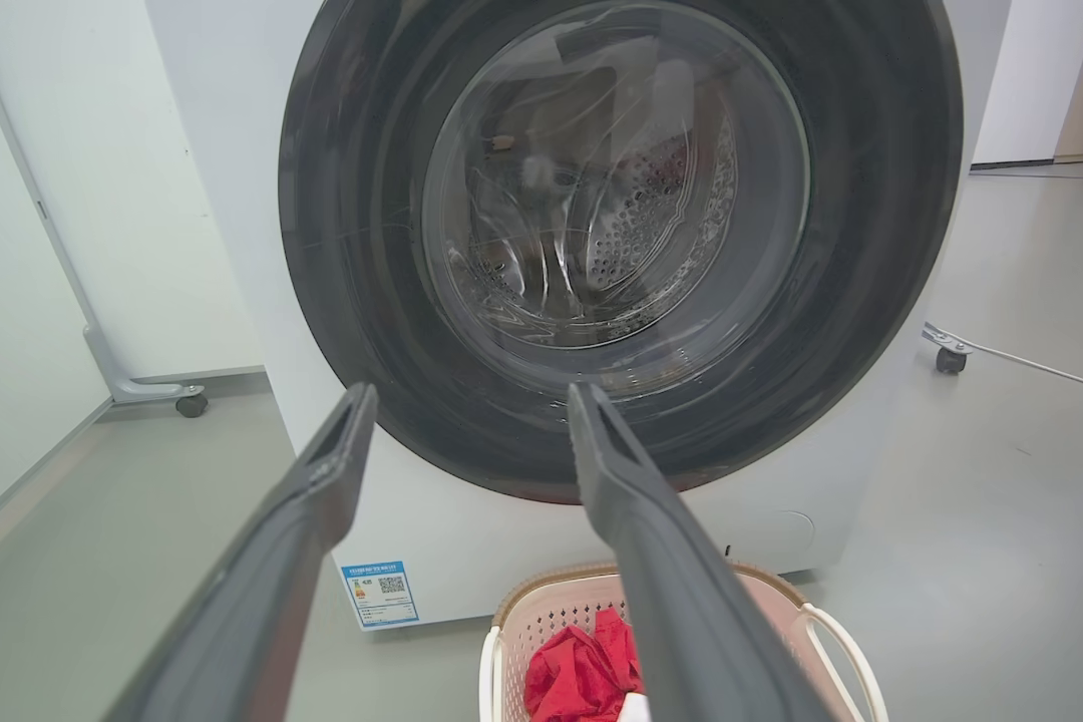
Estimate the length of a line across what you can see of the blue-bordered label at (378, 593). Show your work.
Real size ≈ 7.2 cm
Edge pixels: (352, 598), (410, 589)
Apparent size = √((410 − 352)² + (598 − 589)²) = 59 px
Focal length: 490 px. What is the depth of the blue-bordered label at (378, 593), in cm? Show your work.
Distance = focal length × real size ÷ apparent size = 490 × 7.2 ÷ 59 = 59.8 cm
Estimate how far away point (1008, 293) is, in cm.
130.3
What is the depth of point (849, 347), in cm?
40.9
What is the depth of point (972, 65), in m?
0.320
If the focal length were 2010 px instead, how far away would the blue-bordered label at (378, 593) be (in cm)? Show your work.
Distance = focal length × real size ÷ apparent size = 2010 × 7.2 ÷ 59 = 245.3 cm
